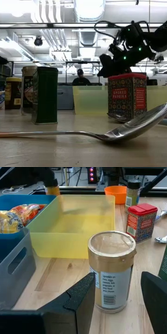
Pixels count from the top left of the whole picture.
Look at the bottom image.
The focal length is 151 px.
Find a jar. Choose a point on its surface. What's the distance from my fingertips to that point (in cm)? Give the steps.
Where the fingertips would meet: pixel (118, 278), depth ≈ 11.0 cm
Jar: pixel (111, 271), depth ≈ 17.5 cm
Forward = object depth - fingertip depth = 17.5 - 11.0 = 6.5 cm
Right of the fingertips ≈ -0.3 cm
Down from the fingertips ≈ 0.3 cm
Total distance = √(forward² + right² + down²) = √(6.5² + (-0.3)² + 0.3²) = 6.5 cm
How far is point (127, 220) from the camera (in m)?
0.38
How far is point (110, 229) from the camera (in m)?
0.44
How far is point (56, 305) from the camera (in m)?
0.06
